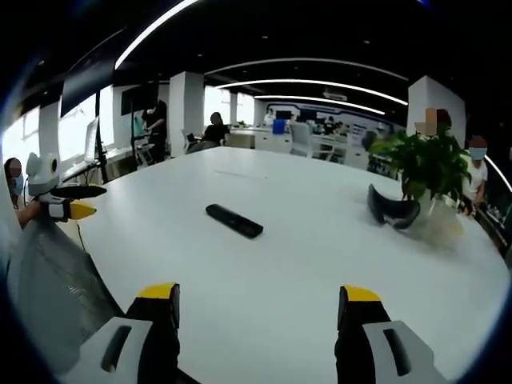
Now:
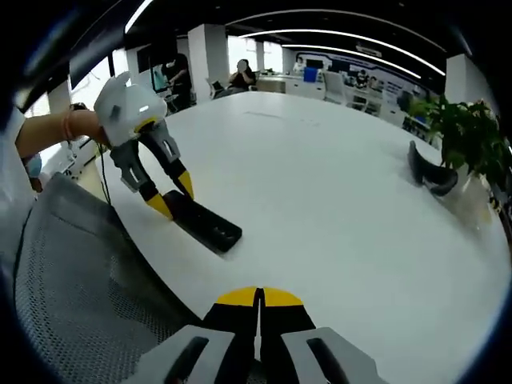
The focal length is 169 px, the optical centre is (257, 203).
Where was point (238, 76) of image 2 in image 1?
[211, 129]
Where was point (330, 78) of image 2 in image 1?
[297, 129]
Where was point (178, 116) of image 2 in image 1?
[150, 171]
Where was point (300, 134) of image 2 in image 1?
[264, 193]
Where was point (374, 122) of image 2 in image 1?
[337, 169]
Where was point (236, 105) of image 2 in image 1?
[207, 161]
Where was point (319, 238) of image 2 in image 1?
[280, 290]
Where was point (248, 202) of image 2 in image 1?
[214, 261]
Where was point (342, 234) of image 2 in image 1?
[302, 284]
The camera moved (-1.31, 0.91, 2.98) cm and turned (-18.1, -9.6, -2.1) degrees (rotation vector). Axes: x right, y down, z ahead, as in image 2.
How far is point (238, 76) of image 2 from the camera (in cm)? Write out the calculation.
Match in image 1: (211, 129)
Lens distortion: too large to triangulate
Estimated depth ≈ 212.2 cm
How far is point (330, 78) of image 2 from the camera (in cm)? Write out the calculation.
Match in image 1: (297, 129)
Lens distortion: too large to triangulate
Estimated depth ≈ 143.6 cm
